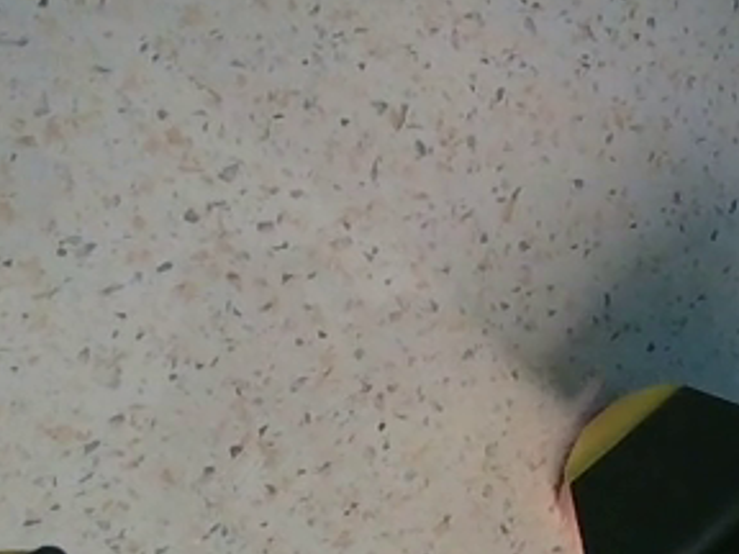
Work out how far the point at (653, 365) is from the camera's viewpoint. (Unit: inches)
Approx. 11.4in.
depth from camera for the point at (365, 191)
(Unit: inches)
Approx. 9.0in.
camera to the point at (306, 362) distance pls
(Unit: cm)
Approx. 23.0cm.
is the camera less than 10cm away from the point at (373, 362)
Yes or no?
No.
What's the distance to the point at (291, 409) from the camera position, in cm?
Approx. 23.0cm.
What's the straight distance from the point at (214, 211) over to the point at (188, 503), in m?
Approx. 0.062m.
